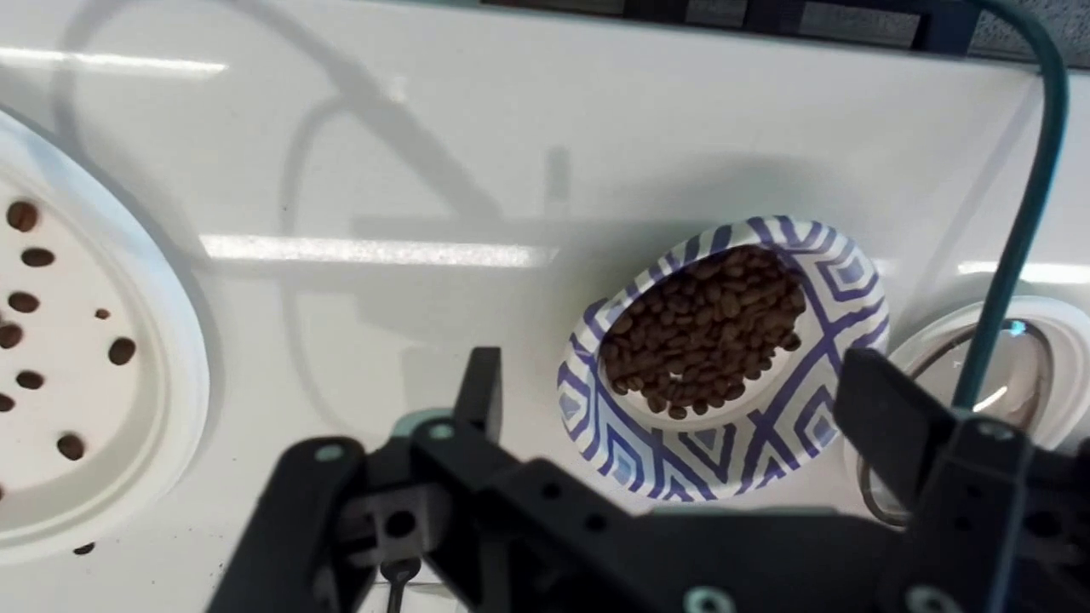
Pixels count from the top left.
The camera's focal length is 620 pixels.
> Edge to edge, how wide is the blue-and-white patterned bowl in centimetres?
14.9
